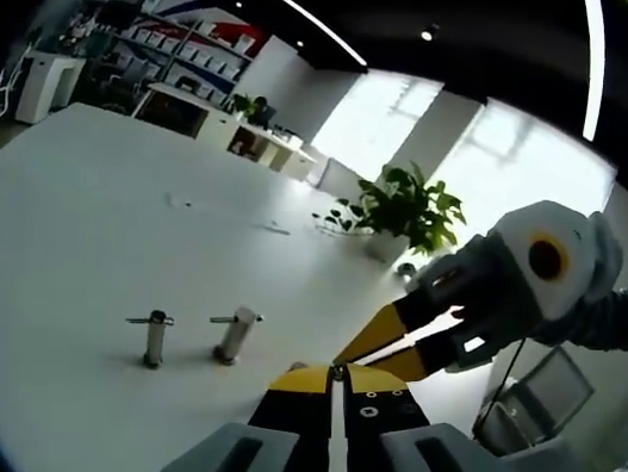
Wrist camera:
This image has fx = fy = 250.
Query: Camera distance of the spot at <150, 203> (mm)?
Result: 367 mm
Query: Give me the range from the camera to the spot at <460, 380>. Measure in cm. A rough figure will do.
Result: 42 cm
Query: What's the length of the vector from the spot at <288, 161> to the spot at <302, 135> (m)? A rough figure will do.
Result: 1.65 m
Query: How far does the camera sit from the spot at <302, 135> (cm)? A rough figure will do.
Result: 455 cm
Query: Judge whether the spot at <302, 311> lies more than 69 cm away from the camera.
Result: nope
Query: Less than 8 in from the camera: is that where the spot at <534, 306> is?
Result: yep
